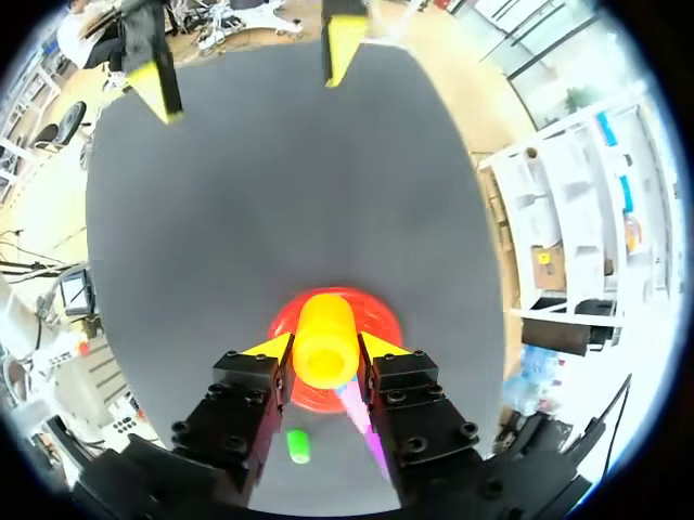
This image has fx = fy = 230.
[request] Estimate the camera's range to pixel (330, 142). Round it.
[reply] around 29 cm
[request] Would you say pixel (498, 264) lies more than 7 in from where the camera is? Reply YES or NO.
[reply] YES
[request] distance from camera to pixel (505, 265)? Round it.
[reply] around 126 cm
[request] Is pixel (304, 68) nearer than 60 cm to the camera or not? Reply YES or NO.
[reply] YES
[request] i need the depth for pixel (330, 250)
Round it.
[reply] around 28 cm
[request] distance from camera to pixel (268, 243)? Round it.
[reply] around 27 cm
